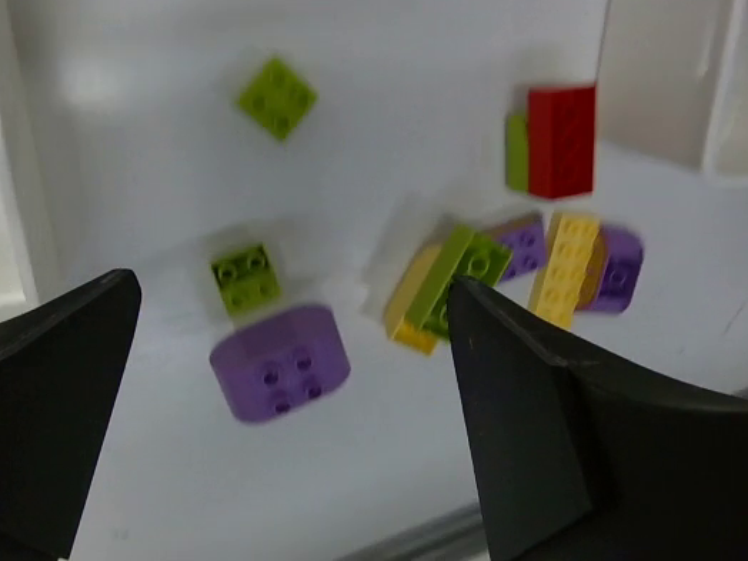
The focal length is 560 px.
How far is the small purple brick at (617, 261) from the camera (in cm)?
37.8
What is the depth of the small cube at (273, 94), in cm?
28.0
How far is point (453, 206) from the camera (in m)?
0.348
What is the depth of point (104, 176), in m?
0.286
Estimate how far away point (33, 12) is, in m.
0.260
